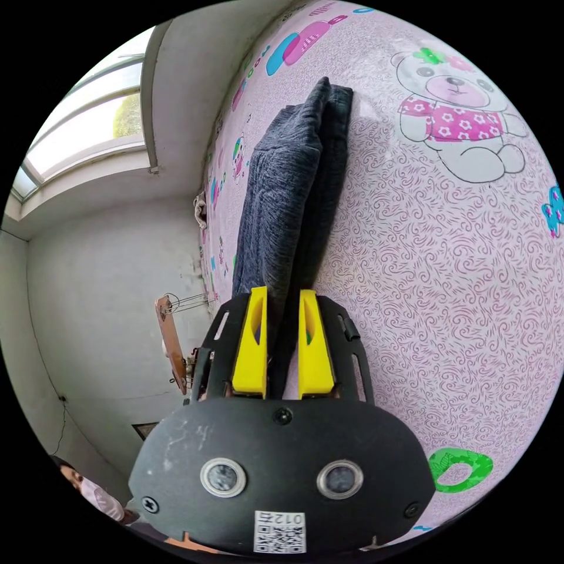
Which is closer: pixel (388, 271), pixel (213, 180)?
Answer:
Pixel (388, 271).
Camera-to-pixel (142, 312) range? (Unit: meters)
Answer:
1.44 m.
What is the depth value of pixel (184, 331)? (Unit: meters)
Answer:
1.69 m.
